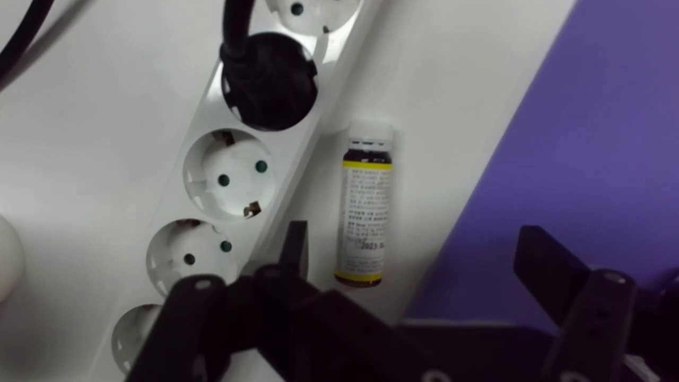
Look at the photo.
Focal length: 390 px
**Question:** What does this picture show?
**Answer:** A dark gripper is over a white surface with a small labelled bottle lying beside a white power strip, and a purple area is on the right.

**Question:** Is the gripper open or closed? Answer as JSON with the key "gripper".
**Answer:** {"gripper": "open"}

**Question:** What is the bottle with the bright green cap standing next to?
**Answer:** The cap is white, not green.

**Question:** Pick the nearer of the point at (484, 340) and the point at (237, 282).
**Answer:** the point at (484, 340)

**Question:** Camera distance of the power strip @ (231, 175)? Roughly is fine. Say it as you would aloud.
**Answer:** one hundred eighty millimetres

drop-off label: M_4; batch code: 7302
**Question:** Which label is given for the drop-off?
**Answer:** The drop-off label is M_4.

